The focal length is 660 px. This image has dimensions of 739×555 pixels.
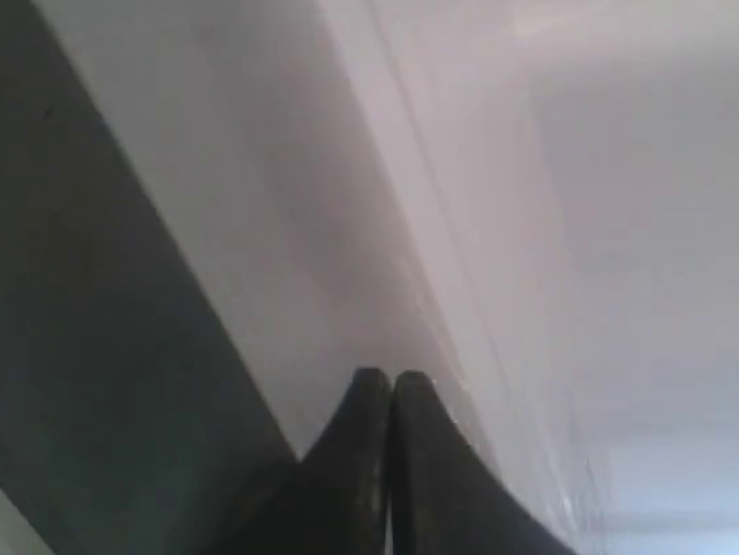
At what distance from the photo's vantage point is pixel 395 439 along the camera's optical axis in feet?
0.321

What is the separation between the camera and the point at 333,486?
80mm

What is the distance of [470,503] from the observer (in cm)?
7.8

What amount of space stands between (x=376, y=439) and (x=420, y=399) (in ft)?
0.048

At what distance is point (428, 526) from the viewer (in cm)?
7.3

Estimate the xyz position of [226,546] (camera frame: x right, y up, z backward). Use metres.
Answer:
(-0.014, -0.026, -0.067)

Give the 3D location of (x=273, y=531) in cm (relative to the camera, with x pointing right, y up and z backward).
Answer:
(-1.0, -2.6, -7.0)

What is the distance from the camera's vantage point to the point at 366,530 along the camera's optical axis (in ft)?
0.236

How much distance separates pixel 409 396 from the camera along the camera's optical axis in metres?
0.105

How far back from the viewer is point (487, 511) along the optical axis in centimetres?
7.6

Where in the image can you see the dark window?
(70, 286)

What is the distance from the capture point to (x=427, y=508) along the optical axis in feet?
0.252

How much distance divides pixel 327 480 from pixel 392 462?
0.020 m
